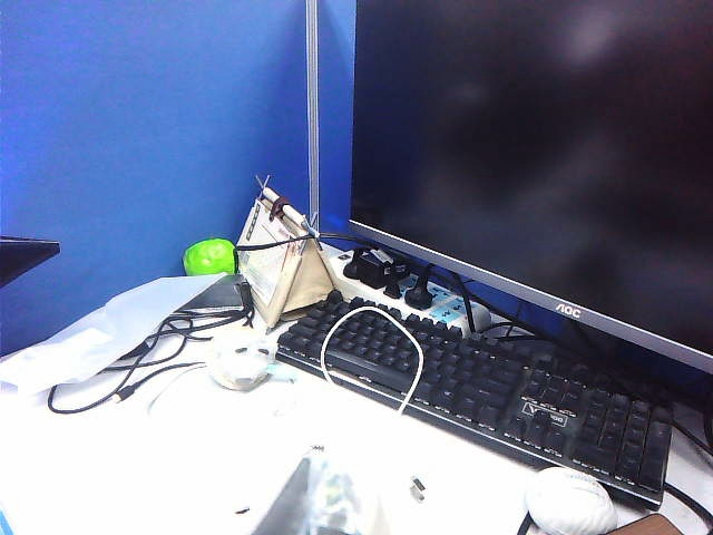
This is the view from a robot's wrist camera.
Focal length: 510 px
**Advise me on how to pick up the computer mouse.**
Grip it gently by its sides.

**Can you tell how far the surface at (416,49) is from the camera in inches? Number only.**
20.9

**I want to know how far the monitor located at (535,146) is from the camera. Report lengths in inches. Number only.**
18.6

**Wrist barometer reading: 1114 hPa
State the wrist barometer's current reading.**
1114 hPa

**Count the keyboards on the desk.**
There is one keyboard on the desk.

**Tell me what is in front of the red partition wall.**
The partition wall is blue, not red, and a desk with a monitor and keyboard is in front of it.

